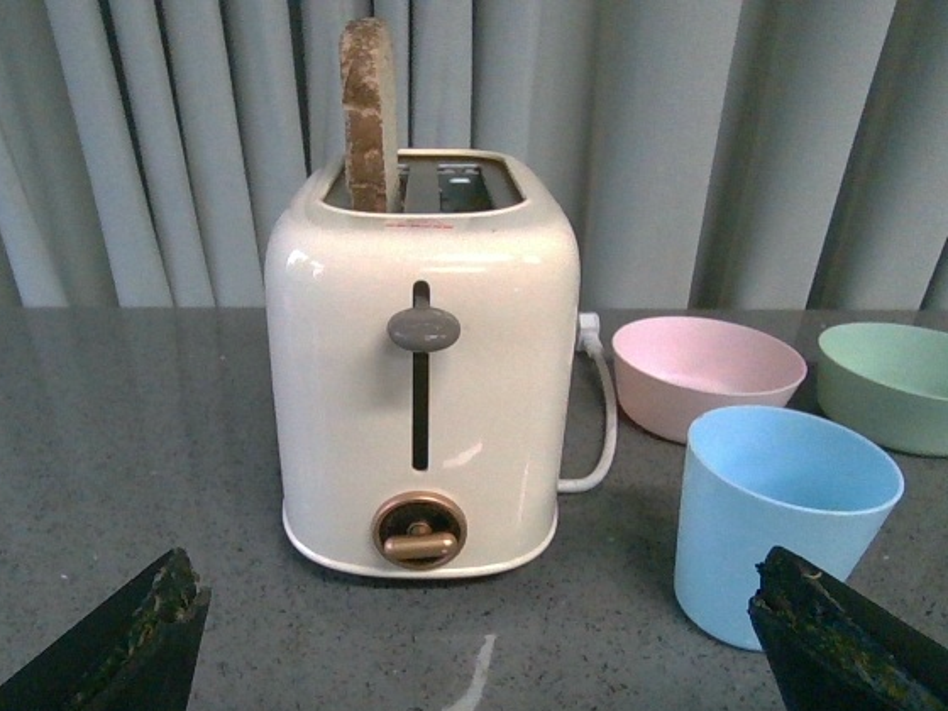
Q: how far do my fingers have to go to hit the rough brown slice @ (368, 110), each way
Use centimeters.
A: left 2.4 cm, up 3.9 cm, forward 23.4 cm
